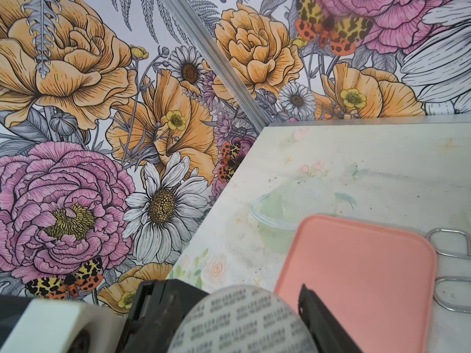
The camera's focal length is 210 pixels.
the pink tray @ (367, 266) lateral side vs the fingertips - right
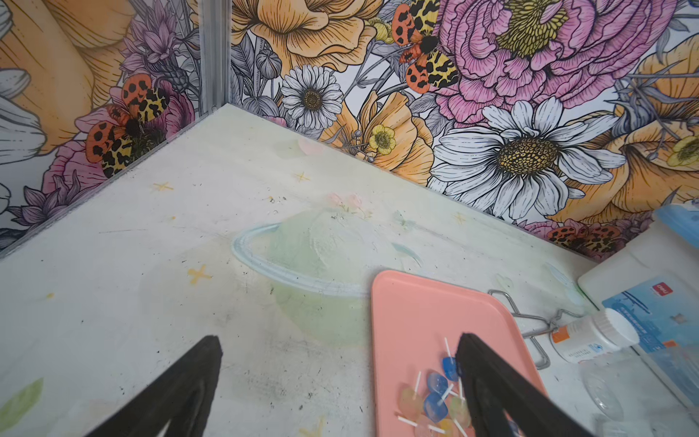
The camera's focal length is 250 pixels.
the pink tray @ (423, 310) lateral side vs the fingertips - right
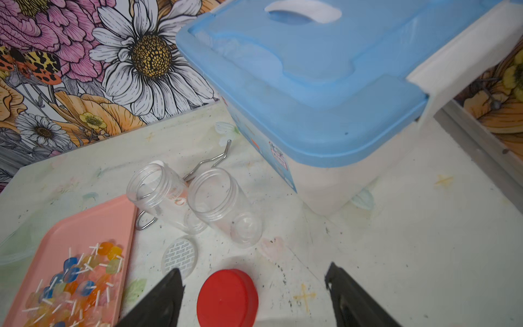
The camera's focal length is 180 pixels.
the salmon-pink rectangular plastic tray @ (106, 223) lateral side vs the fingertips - left
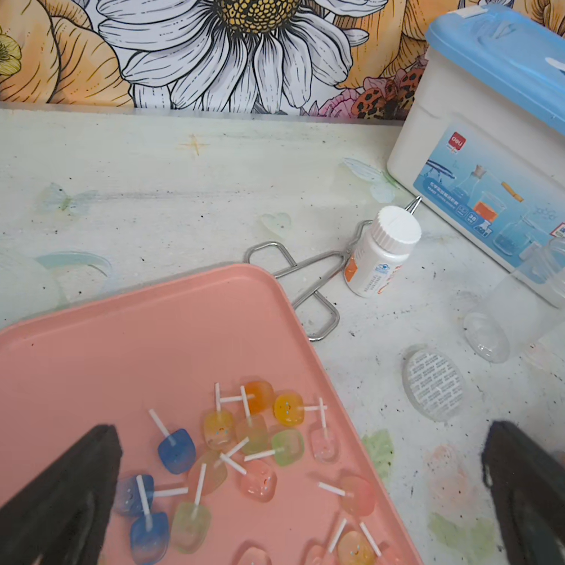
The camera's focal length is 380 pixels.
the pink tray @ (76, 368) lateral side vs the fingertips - left
